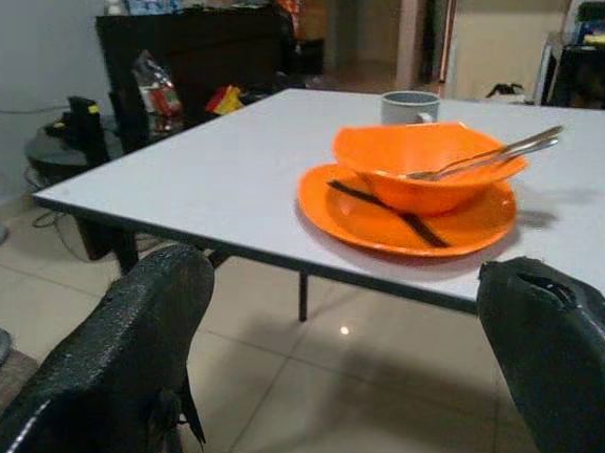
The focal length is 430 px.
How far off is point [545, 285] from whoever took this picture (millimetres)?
Around 77 mm.
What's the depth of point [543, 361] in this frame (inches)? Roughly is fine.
That's 3 in.
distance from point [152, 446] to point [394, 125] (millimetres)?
They're about 544 mm apart.
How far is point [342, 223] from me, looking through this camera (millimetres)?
Close to 418 mm.
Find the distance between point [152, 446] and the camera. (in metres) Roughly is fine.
Point [152, 446] sits about 0.07 m away.
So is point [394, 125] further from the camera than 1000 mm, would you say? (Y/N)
N
